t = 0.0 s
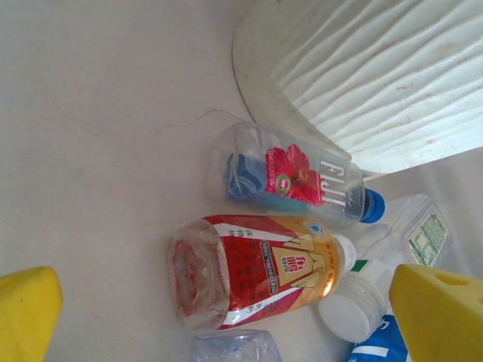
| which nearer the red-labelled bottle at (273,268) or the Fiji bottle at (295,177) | The red-labelled bottle |
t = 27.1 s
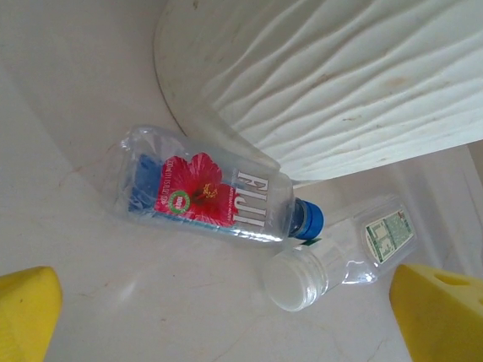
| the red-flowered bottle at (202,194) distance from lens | 0.192 m |
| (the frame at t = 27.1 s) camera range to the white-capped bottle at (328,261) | 0.248 m |
